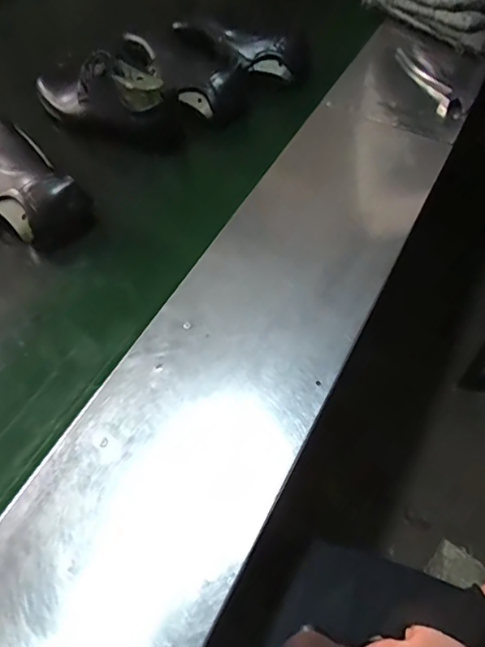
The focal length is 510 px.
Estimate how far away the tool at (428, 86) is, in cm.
87.4
